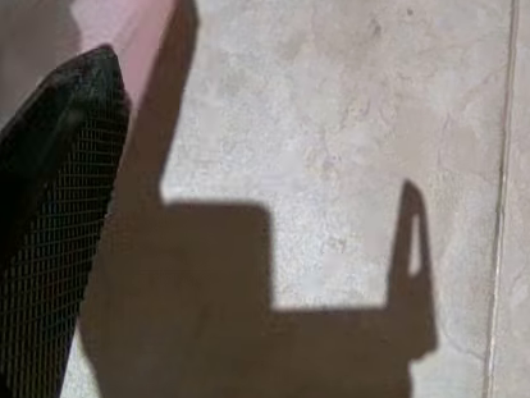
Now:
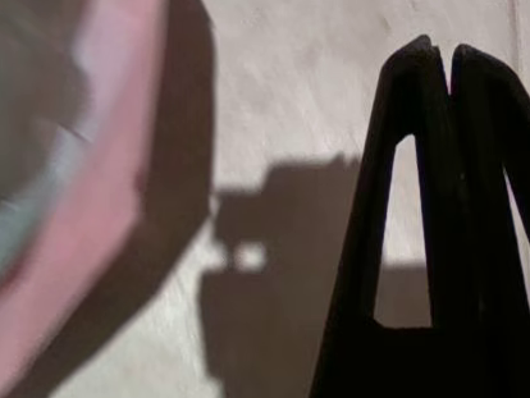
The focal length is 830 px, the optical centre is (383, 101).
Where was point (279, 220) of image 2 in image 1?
[230, 219]
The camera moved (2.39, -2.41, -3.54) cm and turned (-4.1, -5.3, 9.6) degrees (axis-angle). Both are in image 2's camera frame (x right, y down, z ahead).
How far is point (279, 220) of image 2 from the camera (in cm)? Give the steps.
In image 1: (230, 219)
Lens distortion: small
With the camera's turn undone = (230, 219) rotated by (4.1, 5.3, -9.6) degrees = (325, 175)
Parallax in x = 325 − 279 = 46 px
Pixels from centre = 325 − 383 = -58 px
Depth = (focal length × move right − pixels from centre × move ahead) ÷ parallax = (830 × 2.39 − (-58) × (-3.54)) ÷ 46 = (1983.7 − 205.32) ÷ 46 = 1778.38 ÷ 46 = 38.7 cm
